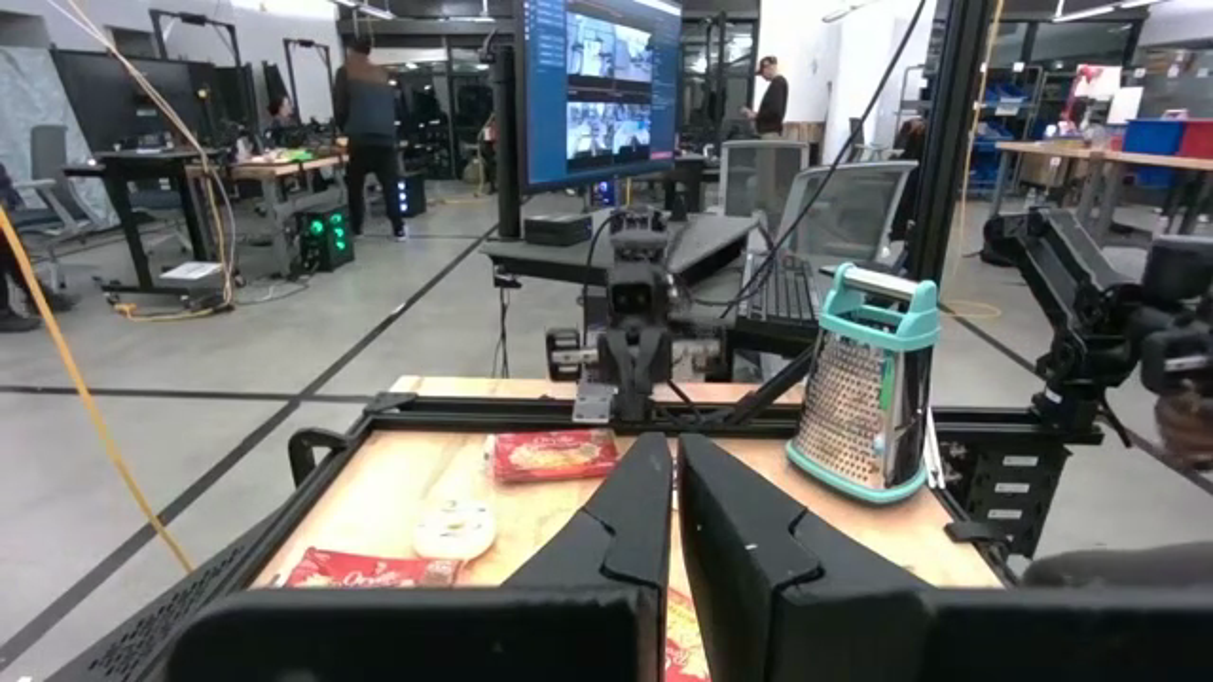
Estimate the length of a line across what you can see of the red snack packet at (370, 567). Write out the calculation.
Physical span ~ 15.3 cm
Endpoints: (296, 567), (459, 567)
Span in the image = 459 - 296 = 163 px
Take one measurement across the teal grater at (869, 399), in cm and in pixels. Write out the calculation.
Physical span ~ 24.5 cm
Endpoints: (848, 493), (898, 279)
Span in the image = sqrt((898 - 848)**2 + (493 - 279)**2) = 220 px
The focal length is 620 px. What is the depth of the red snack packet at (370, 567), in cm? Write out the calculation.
Depth = focal length * physical span / span in the image = 620 * 15.3 / 163 = 58.2 cm
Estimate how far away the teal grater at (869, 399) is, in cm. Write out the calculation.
Depth = focal length * physical span / span in the image = 620 * 24.5 / 220 = 69.0 cm
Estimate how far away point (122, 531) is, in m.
1.891
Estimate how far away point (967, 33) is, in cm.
63.7
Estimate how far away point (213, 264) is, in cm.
396.1
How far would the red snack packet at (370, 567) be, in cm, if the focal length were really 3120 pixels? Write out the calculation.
Depth = focal length * physical span / span in the image = 3120 * 15.3 / 163 = 292.9 cm
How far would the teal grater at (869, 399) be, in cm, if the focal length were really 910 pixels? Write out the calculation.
Depth = focal length * physical span / span in the image = 910 * 24.5 / 220 = 101.3 cm
